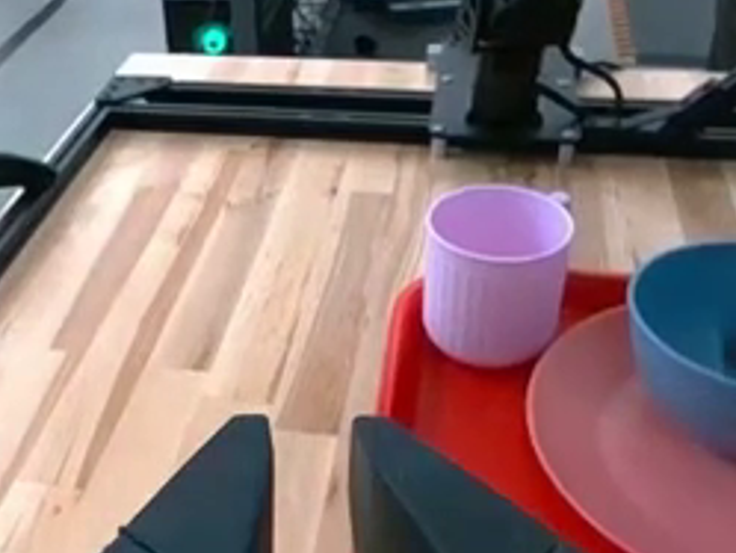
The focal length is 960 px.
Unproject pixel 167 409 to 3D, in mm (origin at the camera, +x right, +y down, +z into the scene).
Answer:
(-127, 83, 587)

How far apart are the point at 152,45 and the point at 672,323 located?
3129mm

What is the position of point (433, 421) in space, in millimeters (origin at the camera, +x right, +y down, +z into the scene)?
(37, 87, 581)

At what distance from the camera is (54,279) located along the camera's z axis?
70.1 centimetres

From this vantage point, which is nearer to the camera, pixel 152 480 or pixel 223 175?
pixel 152 480

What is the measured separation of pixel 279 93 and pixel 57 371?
0.429 m

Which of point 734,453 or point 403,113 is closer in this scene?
point 734,453

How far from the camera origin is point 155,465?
54.7 centimetres

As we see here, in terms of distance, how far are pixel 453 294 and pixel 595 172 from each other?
0.306 meters

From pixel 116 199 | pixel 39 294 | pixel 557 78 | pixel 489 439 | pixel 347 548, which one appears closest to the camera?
pixel 347 548

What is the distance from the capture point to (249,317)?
66.9 cm

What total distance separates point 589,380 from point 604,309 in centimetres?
8.6

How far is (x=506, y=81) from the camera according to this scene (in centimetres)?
85.1

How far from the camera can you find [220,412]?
0.586 m

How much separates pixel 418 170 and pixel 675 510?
411mm

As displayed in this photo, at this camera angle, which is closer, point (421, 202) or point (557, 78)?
point (421, 202)

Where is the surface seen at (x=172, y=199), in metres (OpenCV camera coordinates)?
(-0.167, -0.065, 0.802)

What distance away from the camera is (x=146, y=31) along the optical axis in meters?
3.543

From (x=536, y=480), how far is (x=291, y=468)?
0.137 metres

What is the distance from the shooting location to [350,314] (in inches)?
26.49

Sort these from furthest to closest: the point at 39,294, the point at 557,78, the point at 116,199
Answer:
1. the point at 557,78
2. the point at 116,199
3. the point at 39,294

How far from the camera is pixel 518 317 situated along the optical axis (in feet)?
1.936

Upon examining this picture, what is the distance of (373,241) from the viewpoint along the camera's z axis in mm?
755
